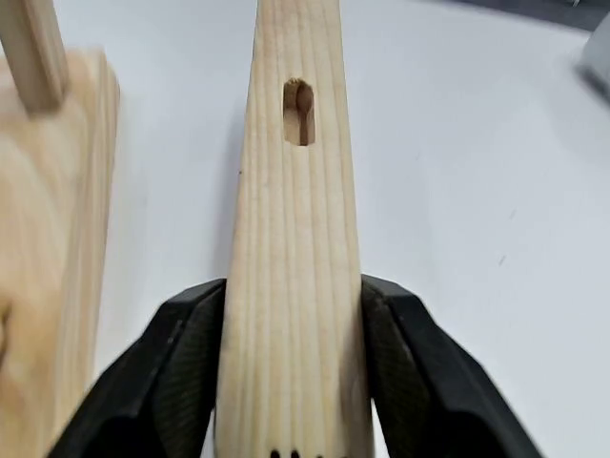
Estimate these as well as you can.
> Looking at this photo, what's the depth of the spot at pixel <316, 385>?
2.9 inches.
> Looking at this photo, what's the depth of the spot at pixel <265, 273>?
3.3 inches.
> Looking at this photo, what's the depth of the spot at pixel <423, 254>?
6.0 inches.
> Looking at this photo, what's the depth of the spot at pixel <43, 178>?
5.6 inches.
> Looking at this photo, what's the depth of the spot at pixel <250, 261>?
3.3 inches.
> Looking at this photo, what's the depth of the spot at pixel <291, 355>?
3.0 inches.
